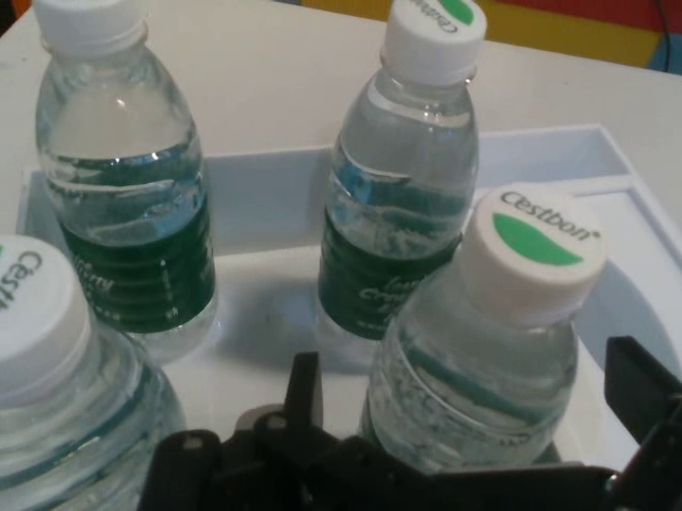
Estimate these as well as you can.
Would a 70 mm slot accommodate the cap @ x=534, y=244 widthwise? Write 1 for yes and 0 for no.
1

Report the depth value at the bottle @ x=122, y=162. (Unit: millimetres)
about 224 mm

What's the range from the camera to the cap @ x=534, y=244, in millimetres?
about 144 mm

